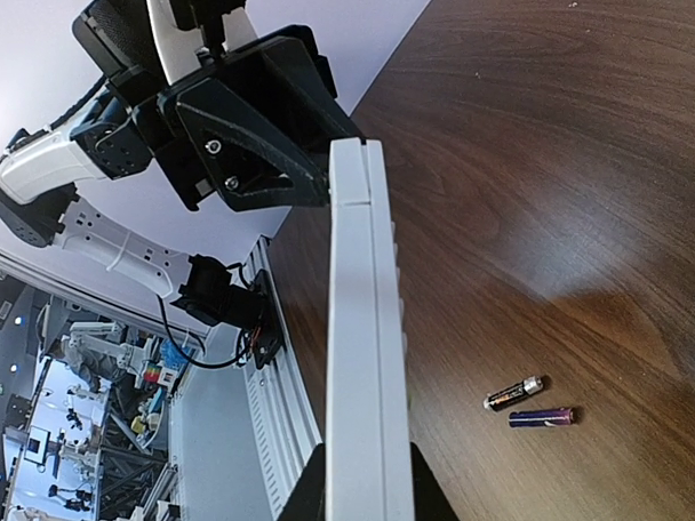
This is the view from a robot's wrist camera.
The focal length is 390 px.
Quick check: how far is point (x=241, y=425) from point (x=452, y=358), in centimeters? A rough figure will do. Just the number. 39
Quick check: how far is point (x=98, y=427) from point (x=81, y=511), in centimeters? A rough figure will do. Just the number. 90
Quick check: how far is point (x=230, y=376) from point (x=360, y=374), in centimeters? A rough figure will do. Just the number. 63
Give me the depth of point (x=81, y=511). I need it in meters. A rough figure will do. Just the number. 2.50
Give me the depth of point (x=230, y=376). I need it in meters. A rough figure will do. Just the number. 0.64
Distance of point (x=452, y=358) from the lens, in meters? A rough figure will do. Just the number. 0.29
